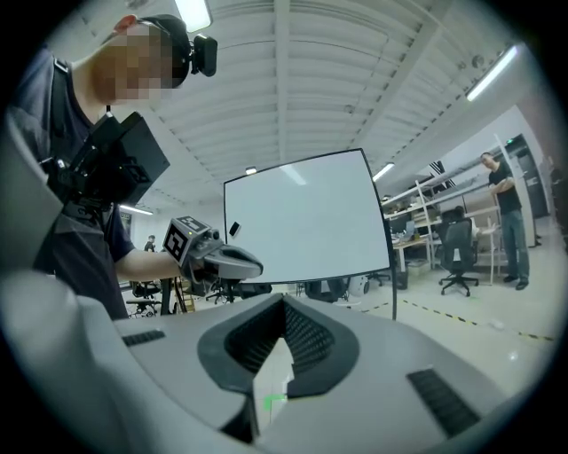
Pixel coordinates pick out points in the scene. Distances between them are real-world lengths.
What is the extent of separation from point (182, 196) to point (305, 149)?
385.5cm

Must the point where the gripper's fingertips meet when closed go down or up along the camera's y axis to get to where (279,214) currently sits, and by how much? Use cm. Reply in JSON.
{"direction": "up", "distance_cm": 13.1}

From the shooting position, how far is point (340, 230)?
85.0 cm

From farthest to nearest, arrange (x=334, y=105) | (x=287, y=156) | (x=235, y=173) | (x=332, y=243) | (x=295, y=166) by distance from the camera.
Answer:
(x=235, y=173), (x=287, y=156), (x=334, y=105), (x=295, y=166), (x=332, y=243)

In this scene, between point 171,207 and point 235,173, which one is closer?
point 235,173

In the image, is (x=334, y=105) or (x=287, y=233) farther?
(x=334, y=105)

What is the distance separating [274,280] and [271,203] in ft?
1.867

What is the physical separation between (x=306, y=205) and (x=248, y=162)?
7.705 feet

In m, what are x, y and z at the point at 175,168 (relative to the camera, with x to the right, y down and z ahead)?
(-2.303, -1.218, 2.285)

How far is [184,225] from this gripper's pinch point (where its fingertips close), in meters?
0.203

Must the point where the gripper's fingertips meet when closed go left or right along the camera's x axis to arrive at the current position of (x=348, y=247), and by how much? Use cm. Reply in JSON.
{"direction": "right", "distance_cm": 43.7}

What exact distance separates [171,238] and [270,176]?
0.933 meters

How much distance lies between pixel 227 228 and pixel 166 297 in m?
0.684

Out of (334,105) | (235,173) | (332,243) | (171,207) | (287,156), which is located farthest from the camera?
(171,207)

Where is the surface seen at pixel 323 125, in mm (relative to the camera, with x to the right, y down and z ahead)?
(686, -1683, 1910)

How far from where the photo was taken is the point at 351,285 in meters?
1.458

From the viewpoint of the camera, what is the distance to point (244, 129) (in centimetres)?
181.7

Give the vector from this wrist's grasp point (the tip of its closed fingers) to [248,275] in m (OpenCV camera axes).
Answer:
(-0.055, 0.037, 0.118)

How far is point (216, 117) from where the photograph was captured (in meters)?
1.487

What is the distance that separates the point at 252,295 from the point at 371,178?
1.806m

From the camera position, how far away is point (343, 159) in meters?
0.898

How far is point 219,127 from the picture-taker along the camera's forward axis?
1669mm

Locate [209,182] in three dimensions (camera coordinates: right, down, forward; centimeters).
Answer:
(-176.3, -103.1, 292.6)

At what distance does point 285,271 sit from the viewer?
910 millimetres

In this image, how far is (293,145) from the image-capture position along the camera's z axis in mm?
2378

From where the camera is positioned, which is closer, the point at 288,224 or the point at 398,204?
the point at 288,224

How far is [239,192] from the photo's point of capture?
108.6 cm
